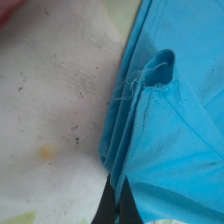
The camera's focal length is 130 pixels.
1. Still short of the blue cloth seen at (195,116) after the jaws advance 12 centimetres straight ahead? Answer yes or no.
no
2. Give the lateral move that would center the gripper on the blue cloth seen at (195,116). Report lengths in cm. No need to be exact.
9 to the right
